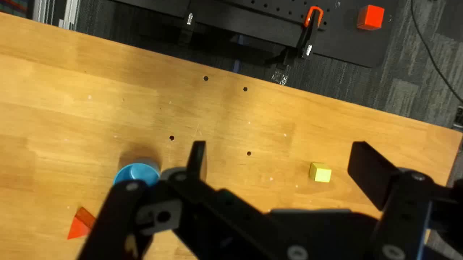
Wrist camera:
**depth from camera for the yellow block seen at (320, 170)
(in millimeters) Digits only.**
571

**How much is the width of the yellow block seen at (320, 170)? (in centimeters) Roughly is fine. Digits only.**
5

